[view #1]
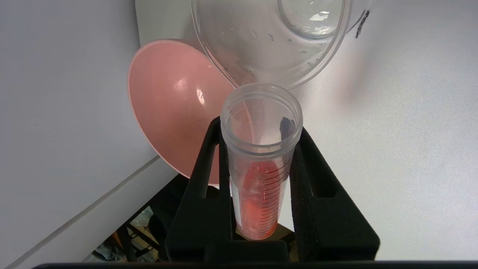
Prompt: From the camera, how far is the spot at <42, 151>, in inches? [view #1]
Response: 10.2

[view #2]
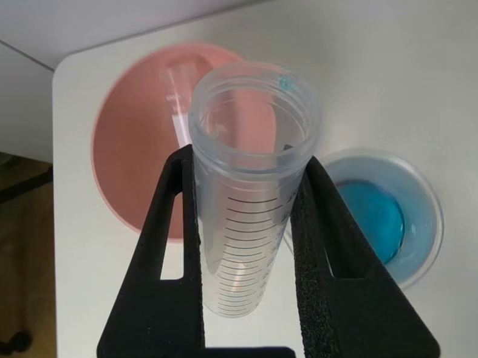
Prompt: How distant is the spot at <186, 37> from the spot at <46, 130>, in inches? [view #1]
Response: 7.2

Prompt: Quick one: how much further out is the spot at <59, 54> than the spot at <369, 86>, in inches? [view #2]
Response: 3.0

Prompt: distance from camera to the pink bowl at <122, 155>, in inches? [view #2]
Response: 12.8

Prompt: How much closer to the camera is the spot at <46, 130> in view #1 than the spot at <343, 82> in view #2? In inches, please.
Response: 3.2

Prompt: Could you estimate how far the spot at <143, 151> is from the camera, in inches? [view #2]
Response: 13.5

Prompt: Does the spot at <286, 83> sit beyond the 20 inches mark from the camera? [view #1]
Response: no

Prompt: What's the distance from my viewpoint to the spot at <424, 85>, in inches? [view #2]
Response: 12.6

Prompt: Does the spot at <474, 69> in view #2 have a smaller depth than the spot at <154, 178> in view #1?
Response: yes

